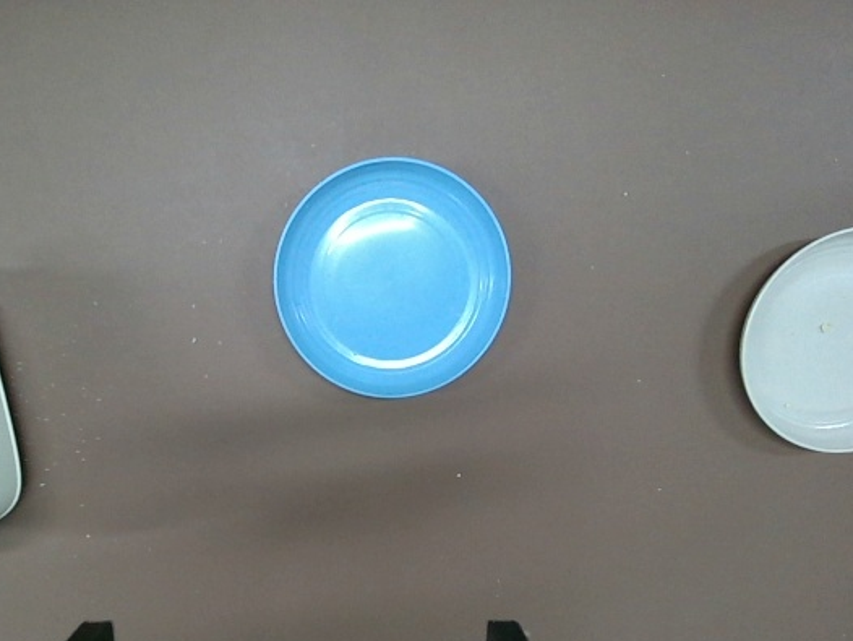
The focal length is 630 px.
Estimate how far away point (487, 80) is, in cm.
51.5
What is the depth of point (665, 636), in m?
0.619
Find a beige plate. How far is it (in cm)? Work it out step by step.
Position in the image: (808, 341)
Endpoints: (797, 252), (797, 445)
Apparent size = 445 − 252 = 193 px
True size ≈ 17.2 cm
Distance from the camera = focal length × true size / apparent size = 630 × 17.2 / 193 = 56.1 cm
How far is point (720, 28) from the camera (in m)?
0.510
